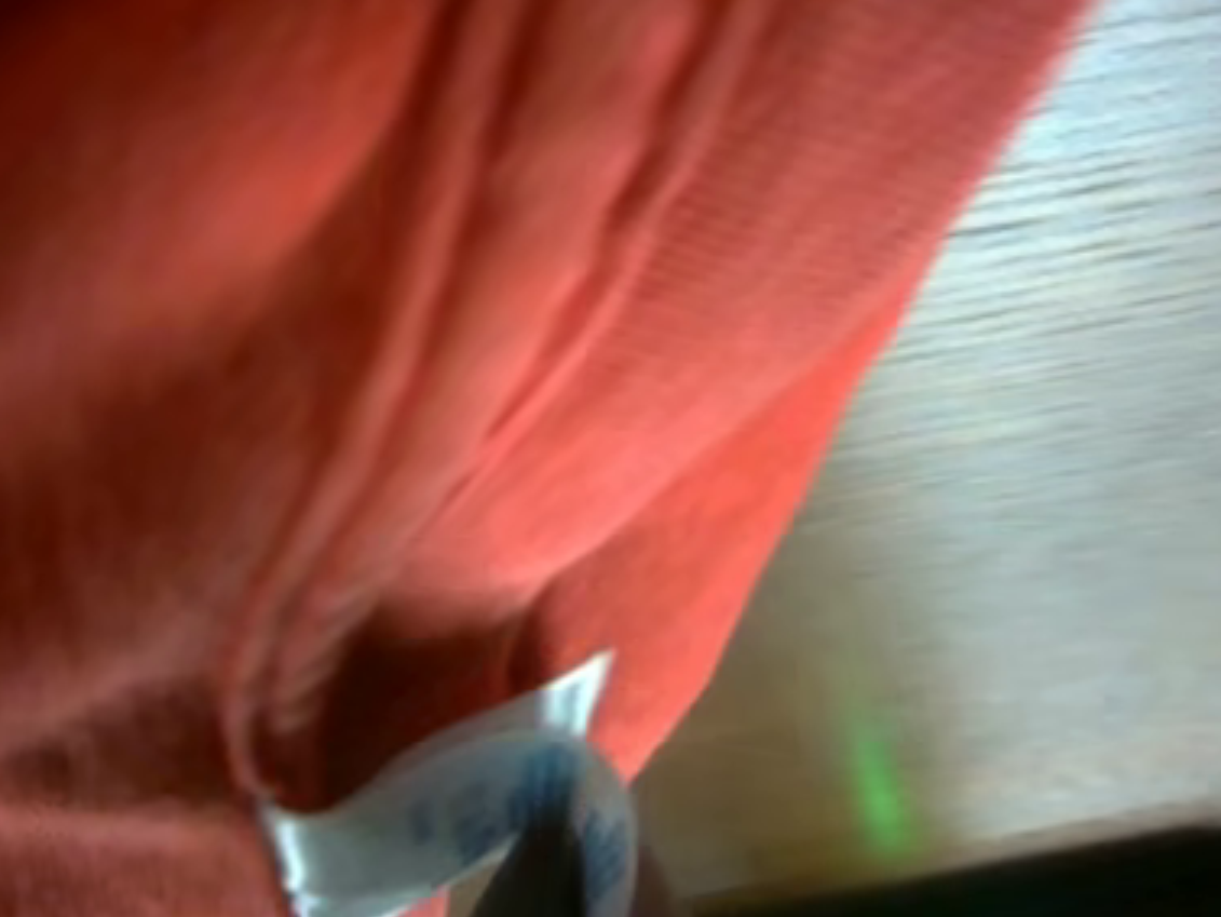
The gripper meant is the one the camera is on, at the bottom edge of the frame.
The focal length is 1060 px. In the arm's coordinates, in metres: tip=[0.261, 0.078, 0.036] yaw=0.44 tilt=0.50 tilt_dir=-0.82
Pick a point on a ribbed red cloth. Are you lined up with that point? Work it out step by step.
Ribbed red cloth: pixel (231, 299)
Going straight down, the gripper lands at: (526, 561)
Error right in the image ≈ -0.022 m
Error up in the image ≈ 0.039 m
Image right, in the arm's axes = (cos(yaw), sin(yaw)) = (cos(0.44), sin(0.44)) = (0.905, 0.426)
Image up, in the arm's axes = (-sin(yaw), cos(yaw)) = (-0.426, 0.905)
Move = error right × image right + error up × image up = -0.022 × (0.905, 0.426) + 0.039 × (-0.426, 0.905) = (-0.037, 0.026) m
Goal = tip + move = (0.261, 0.078) + (-0.037, 0.026) = (0.224, 0.104) m
Distance to move = √((-0.037)² + 0.026²) = 0.045 m
Lined up (within 0.02 m)? 0.045 ≥ 0.02, so no
